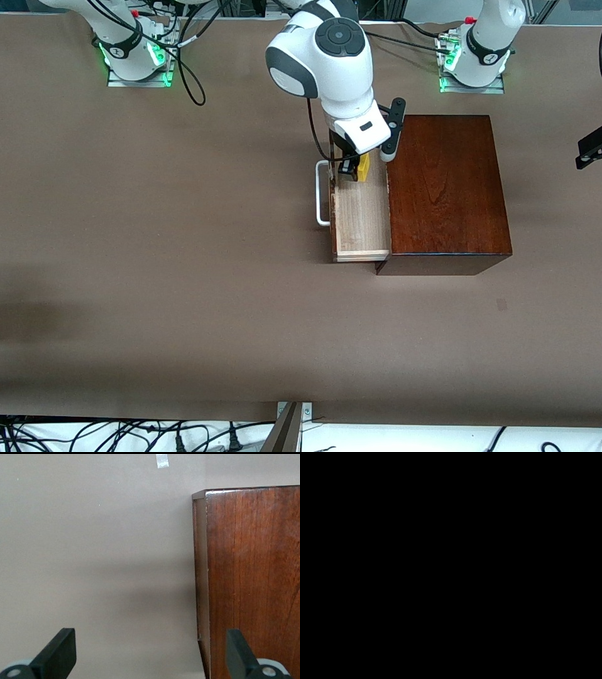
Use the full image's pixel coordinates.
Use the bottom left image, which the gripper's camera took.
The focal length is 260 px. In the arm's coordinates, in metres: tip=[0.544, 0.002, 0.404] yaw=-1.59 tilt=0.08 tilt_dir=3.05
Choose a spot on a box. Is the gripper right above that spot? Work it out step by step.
Box: at (291, 577)
Going straight down, the gripper lands at: (164, 538)
Error right in the picture ~ 0.189 m
Error up in the picture ~ -0.028 m
Picture right, in the arm's axes = (cos(yaw), sin(yaw)) = (cos(-1.59), sin(-1.59)) = (-0.019, -1.000)
Picture up, in the arm's axes = (-sin(yaw), cos(yaw)) = (1.000, -0.019)
Move = error right * picture right + error up * picture up = 0.189 * (-0.019, -1.000) + (-0.028) * (1.000, -0.019) = (-0.032, -0.188) m
New position = tip + move = (0.544, 0.002) + (-0.032, -0.188) = (0.512, -0.186) m
Length of the move = sqrt((-0.032)**2 + (-0.188)**2) = 0.191 m
Lined up (within 0.02 m)? 0.191 >= 0.02, so no
